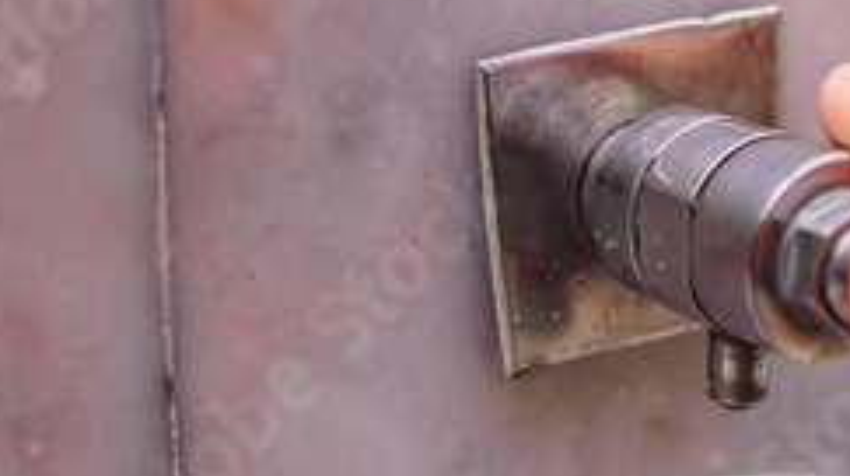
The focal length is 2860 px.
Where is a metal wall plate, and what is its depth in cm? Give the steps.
Location: (554, 148)
Edge pixels: (505, 365), (680, 22)
Apparent size = √((680 - 505)² + (365 - 22)²) = 385 px
Physical size ≈ 8.0 cm
Distance from the camera = focal length × physical size / apparent size = 2860 × 8.0 / 385 = 59.4 cm
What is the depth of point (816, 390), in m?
0.66
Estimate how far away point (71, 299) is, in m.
0.55
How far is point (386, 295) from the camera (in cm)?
58.7
